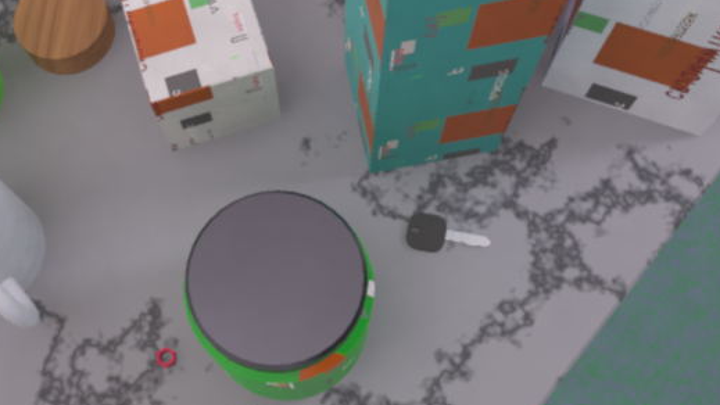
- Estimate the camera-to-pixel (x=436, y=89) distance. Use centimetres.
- Roughly 41.5 cm from the viewpoint.
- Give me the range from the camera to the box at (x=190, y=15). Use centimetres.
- Estimated at 46.2 cm.
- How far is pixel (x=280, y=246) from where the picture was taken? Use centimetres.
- Pixel (x=280, y=246) sits about 38.7 cm away.
